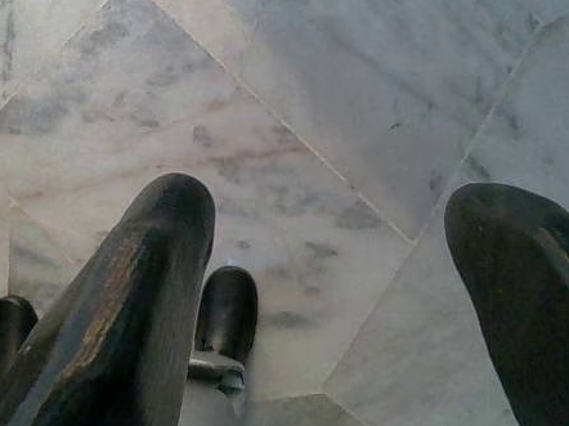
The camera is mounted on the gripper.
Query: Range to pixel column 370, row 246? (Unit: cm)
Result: Depth: 65 centimeters.
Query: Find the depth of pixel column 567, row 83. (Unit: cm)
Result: 65 centimeters or so.
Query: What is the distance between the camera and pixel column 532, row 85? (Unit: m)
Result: Roughly 0.65 meters.
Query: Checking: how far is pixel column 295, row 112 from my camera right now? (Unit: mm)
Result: The camera is 654 millimeters from pixel column 295, row 112.
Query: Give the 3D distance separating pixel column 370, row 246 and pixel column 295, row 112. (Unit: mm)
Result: Approximately 192 millimeters.
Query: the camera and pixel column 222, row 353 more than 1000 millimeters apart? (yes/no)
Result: no
